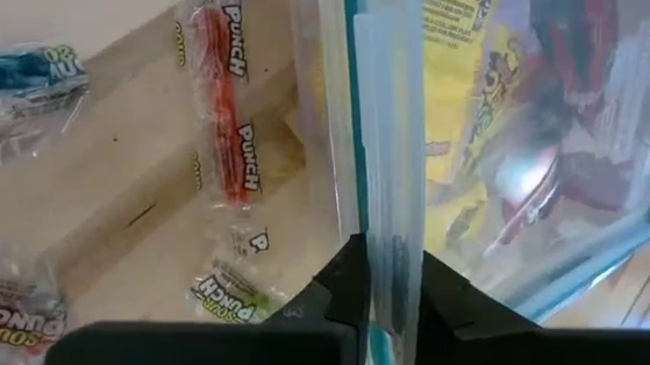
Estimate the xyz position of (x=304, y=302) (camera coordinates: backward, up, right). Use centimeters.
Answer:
(-6.6, -2.1, -0.4)

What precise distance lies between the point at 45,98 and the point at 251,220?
0.294 feet

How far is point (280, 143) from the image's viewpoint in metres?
0.181

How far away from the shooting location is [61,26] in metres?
0.138

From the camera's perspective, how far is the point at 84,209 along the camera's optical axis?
147 mm

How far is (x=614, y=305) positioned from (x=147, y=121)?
1.409 ft

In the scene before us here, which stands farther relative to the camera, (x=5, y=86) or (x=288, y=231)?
(x=288, y=231)

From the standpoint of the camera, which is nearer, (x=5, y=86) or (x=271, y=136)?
(x=5, y=86)

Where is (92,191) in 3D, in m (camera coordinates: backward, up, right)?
(-0.148, -0.003, -0.088)

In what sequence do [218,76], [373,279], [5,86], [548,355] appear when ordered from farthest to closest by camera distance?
1. [218,76]
2. [5,86]
3. [373,279]
4. [548,355]

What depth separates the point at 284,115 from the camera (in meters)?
0.180

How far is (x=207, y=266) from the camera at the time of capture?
0.170 m

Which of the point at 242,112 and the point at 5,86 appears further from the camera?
the point at 242,112

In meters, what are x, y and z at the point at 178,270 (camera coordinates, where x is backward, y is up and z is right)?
(-0.165, -0.038, -0.063)

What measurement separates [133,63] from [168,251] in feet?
0.252

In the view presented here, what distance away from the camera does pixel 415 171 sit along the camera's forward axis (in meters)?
0.082

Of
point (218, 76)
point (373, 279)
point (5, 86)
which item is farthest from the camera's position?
point (218, 76)

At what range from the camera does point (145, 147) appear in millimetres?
154

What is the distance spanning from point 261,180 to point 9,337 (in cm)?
10.8

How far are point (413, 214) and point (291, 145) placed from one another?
0.110 metres

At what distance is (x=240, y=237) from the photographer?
0.577 feet

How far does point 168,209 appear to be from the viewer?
16.0 cm

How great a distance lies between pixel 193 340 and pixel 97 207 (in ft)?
0.444
